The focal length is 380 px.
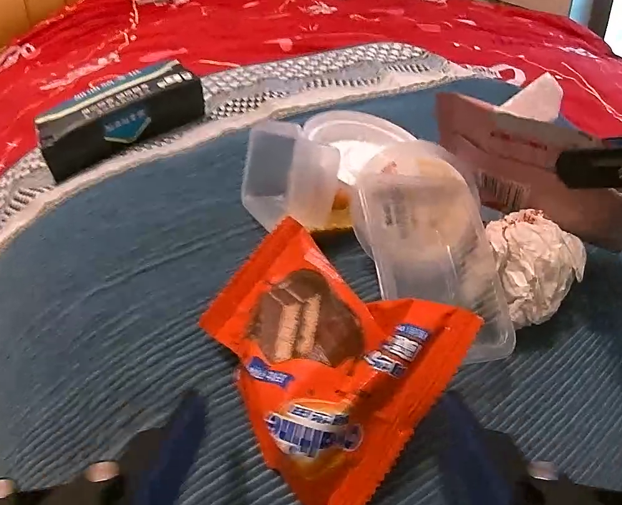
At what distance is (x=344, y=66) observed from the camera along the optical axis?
47.2 cm

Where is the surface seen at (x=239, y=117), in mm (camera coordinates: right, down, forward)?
(-72, -137, 368)

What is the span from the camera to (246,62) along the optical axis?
491mm

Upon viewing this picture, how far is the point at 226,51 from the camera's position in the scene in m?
0.546

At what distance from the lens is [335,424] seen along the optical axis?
0.103 meters

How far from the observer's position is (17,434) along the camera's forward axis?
15.6 cm

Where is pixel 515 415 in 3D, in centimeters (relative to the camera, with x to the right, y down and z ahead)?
(9.2, 7.1, 14.4)

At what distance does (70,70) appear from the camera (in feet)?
2.131

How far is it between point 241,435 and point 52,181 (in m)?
0.331

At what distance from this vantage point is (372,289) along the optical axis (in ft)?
0.635

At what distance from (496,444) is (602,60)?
3.706 ft

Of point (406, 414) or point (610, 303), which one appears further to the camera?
point (610, 303)

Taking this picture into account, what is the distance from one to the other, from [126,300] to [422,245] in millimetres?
162

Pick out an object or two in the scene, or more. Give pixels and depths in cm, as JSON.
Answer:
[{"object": "dark box", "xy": [120, 121], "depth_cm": 32.9}, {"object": "orange snack wrapper", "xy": [338, 371], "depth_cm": 11.6}, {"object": "crumpled paper ball", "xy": [538, 265], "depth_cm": 15.3}, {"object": "blue blanket", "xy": [132, 259], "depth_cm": 22.0}, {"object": "red cover", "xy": [319, 15], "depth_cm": 73.9}]

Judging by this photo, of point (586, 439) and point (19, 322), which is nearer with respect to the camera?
point (586, 439)

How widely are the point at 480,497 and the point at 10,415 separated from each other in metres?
0.245

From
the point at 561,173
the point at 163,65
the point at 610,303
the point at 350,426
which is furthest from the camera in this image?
the point at 163,65

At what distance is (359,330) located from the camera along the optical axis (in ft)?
0.415
